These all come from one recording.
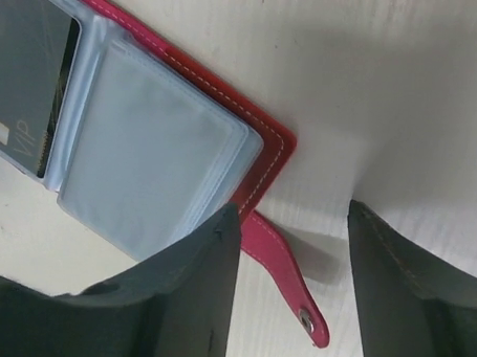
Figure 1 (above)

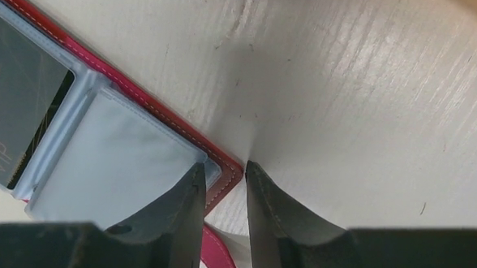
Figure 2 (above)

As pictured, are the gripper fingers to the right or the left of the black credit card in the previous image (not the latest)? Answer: right
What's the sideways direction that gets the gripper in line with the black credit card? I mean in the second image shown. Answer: left
